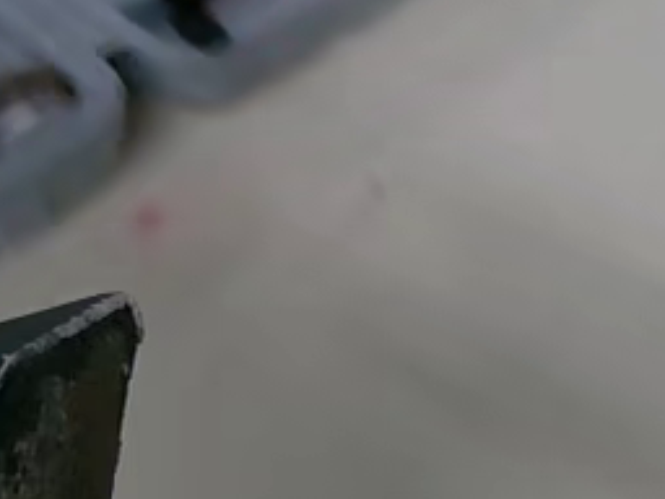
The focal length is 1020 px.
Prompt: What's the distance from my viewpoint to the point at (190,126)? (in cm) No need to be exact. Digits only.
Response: 23

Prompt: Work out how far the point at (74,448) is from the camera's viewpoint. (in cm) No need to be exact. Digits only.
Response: 8

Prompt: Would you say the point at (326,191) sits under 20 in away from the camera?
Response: Yep

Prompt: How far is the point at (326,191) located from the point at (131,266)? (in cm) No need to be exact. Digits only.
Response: 4

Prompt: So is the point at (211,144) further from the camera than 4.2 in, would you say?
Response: Yep

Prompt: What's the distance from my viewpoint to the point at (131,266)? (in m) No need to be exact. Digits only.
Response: 0.21

